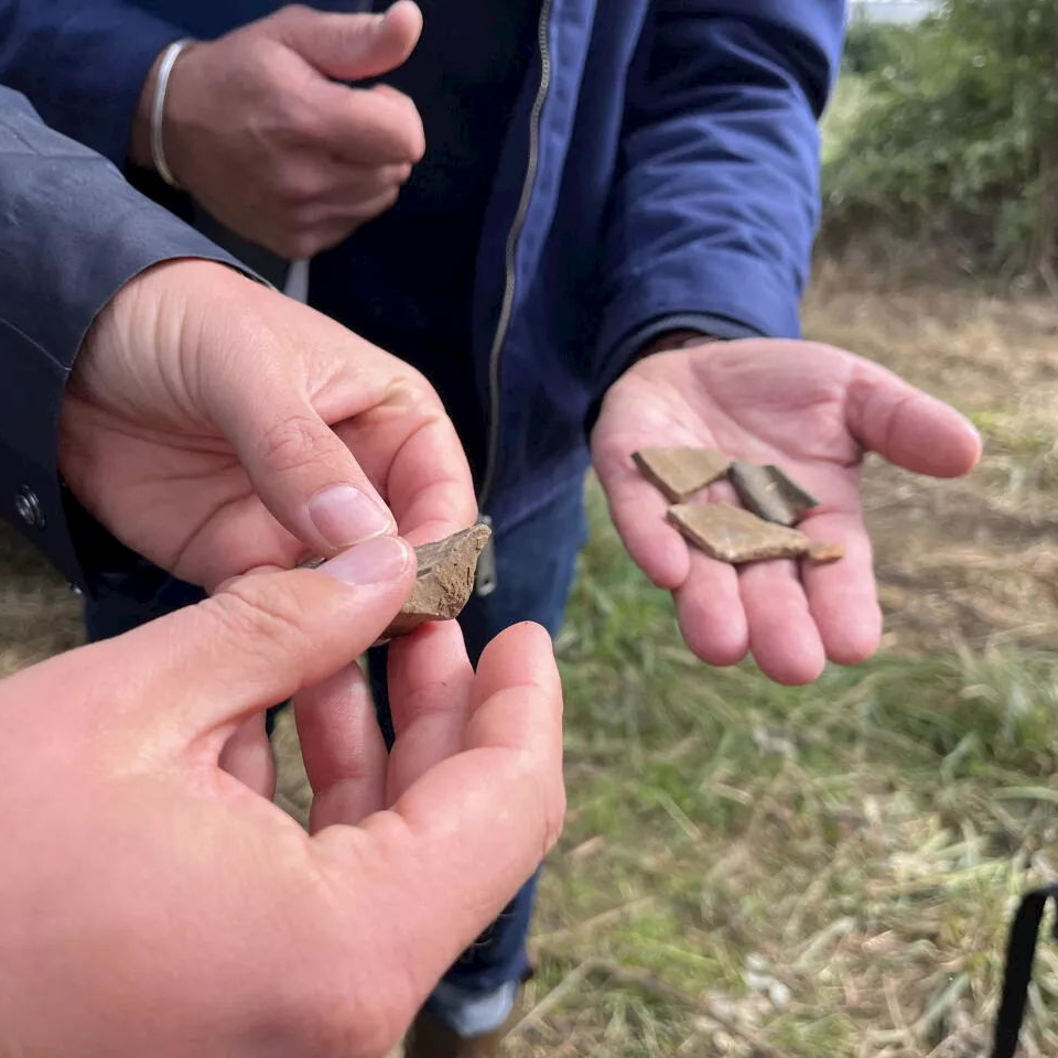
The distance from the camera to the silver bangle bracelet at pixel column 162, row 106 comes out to sixty-two centimetres.
